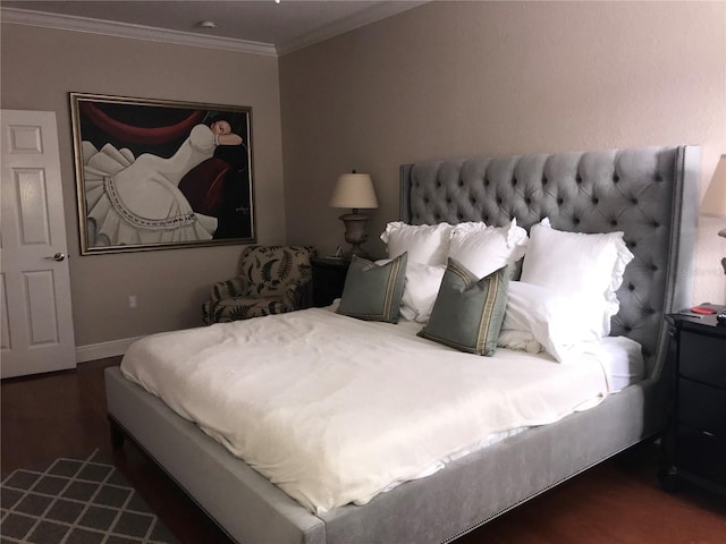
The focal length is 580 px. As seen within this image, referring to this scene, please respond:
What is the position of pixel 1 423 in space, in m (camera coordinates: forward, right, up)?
(3.41, -2.13, -0.89)

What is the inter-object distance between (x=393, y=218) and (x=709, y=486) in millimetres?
2600

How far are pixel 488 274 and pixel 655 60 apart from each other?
1.24 m

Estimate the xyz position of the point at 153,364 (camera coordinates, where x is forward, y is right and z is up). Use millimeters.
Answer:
(2604, -940, -415)

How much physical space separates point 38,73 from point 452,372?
12.5 feet

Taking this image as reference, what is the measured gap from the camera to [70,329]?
4406mm

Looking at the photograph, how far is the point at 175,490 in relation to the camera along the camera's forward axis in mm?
2320

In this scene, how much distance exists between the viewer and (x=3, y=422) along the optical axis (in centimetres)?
343

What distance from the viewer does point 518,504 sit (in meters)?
2.11

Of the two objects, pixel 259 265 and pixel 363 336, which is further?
pixel 259 265

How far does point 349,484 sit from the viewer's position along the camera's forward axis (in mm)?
1620

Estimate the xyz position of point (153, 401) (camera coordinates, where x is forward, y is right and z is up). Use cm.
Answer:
(251, -91, -56)

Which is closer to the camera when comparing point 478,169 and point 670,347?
point 670,347

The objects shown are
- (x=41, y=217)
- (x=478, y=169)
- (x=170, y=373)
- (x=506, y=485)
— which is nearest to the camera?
(x=506, y=485)

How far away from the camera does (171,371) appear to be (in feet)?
8.02

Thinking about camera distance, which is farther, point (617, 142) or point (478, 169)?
point (478, 169)

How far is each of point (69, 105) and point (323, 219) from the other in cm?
213

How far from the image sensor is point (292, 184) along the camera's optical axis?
5.36 meters

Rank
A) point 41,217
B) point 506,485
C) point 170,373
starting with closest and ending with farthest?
point 506,485, point 170,373, point 41,217

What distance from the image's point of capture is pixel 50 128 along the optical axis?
13.7ft

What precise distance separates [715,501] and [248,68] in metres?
4.60

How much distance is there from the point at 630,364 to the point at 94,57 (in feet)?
13.9

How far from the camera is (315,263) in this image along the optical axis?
14.9ft
